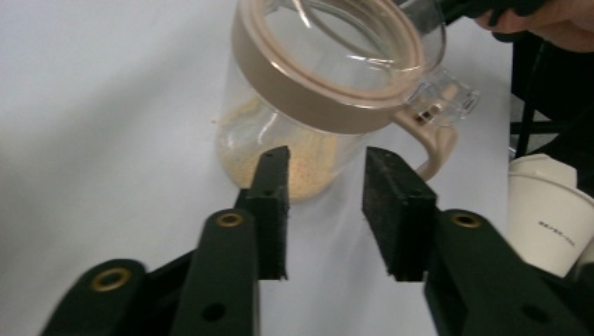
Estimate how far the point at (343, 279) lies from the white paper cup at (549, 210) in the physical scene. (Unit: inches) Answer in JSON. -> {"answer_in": 7}
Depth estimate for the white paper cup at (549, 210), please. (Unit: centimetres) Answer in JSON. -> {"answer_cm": 24}
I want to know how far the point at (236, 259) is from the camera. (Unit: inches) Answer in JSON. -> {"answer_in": 2}
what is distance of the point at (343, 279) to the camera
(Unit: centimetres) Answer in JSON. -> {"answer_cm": 17}
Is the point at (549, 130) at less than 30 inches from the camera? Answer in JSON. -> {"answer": false}
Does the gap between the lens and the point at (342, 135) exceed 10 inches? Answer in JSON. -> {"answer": false}
